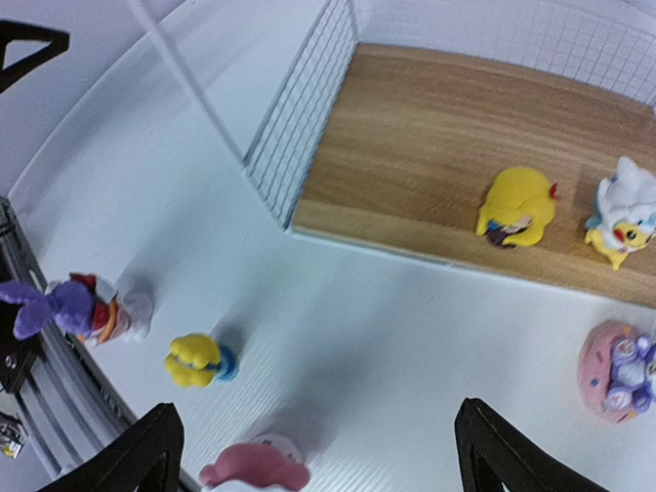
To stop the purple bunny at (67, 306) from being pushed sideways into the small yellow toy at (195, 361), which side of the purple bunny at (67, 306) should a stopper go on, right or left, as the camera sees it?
right
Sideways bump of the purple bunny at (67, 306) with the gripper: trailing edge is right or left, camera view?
right
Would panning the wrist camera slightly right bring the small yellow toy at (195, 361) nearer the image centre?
no
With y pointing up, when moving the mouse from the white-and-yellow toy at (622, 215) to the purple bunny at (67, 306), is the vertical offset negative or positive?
negative
